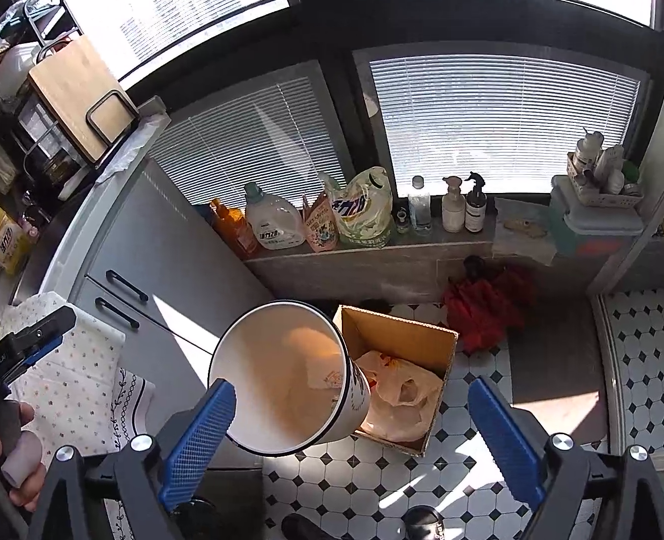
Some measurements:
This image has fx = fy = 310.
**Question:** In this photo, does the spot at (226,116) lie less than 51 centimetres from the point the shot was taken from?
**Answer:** no

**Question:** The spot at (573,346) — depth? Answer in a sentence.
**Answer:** Its depth is about 86.7 centimetres.

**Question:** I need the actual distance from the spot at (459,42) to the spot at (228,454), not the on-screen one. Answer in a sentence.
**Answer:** It comes to 121.2 centimetres.

